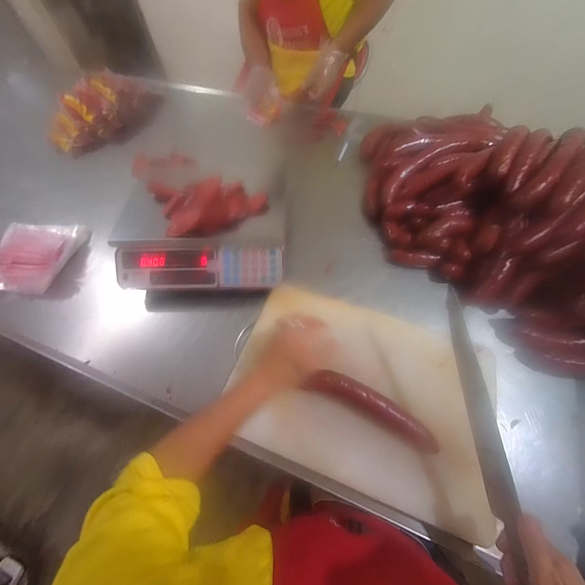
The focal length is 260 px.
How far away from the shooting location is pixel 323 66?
90.3 centimetres

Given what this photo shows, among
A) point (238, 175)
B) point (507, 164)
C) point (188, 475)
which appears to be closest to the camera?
point (188, 475)

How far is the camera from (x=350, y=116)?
3.075 ft

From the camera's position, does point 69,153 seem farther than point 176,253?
Yes

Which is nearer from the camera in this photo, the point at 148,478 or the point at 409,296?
the point at 148,478

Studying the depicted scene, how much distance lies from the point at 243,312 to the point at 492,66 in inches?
56.66

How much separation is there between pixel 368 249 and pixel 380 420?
384mm

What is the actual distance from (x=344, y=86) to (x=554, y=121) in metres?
0.81

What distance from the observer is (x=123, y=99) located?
3.072 feet

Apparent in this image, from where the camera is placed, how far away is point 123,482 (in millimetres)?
277

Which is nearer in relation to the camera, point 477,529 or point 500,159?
point 477,529

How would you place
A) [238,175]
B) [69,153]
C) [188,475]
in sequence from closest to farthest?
[188,475] → [238,175] → [69,153]

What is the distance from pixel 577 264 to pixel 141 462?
729mm

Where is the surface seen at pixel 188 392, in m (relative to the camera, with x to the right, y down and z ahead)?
(-0.193, 0.186, 0.481)

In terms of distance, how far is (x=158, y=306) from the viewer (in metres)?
0.57

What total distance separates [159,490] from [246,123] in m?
1.06

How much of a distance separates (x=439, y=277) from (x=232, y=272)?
17.99 inches

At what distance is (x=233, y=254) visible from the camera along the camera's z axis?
53.3cm

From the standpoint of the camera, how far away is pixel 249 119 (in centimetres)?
94.7

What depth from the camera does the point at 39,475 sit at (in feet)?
3.70

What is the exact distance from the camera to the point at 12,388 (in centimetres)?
139.4

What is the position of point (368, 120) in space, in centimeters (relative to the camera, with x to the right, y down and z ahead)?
(27.0, -61.0, 91.8)

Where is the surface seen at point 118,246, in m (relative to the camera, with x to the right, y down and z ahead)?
(-0.357, -0.095, 0.531)
